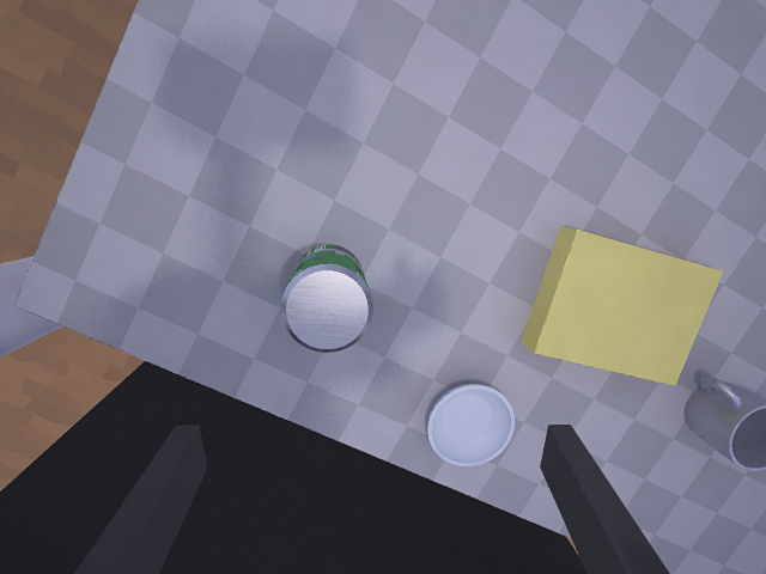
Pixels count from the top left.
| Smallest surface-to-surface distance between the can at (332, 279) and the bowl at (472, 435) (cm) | 13.2 cm |
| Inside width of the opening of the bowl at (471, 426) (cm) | 8.4 cm |
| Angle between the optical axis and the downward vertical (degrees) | 14 degrees |
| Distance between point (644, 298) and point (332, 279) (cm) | 32.1 cm |
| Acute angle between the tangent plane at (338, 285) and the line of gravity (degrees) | 90 degrees |
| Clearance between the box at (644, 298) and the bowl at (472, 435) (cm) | 5.3 cm |
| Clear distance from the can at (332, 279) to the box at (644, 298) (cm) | 17.9 cm |
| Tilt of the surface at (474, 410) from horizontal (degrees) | 0 degrees |
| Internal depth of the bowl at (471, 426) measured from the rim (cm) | 1.8 cm |
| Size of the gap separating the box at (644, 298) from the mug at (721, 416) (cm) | 3.5 cm |
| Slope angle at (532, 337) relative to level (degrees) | 89 degrees |
